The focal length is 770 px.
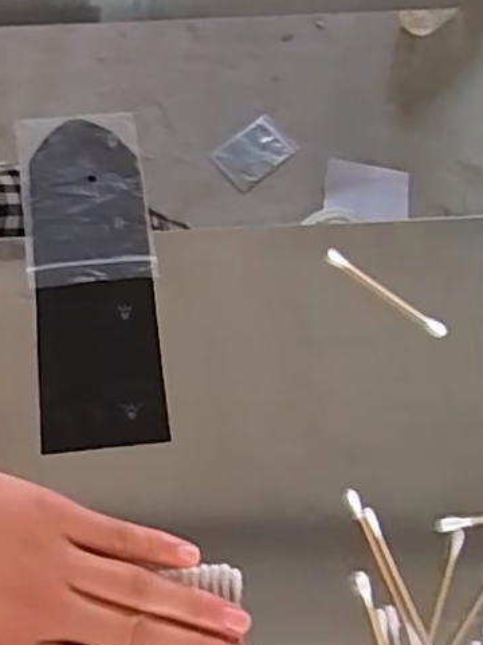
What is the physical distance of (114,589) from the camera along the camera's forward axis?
32.3 cm

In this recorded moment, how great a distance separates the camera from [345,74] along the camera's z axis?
1.080 metres

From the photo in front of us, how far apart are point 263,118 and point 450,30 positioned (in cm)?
33.9

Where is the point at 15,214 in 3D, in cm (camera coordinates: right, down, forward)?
(-12.8, -6.1, 42.1)

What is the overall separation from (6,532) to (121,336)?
111mm

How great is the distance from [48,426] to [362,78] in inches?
33.75

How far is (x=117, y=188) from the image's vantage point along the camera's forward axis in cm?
40.6

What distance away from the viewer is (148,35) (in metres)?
1.025

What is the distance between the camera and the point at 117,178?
409 mm

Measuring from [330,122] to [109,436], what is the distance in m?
0.791

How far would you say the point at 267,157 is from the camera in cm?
101.9

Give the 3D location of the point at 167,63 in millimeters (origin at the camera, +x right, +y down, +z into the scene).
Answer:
(-103, -357, 1030)

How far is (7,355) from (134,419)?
37.8 centimetres

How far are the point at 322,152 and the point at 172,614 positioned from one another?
2.646 feet

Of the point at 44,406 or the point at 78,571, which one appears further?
the point at 44,406

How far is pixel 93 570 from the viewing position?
1.064 ft

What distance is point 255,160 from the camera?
101.3cm

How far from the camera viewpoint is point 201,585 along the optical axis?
346 millimetres

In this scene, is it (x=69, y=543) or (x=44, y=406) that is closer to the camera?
(x=69, y=543)

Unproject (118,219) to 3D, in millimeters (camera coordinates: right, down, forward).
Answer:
(-65, -54, 397)
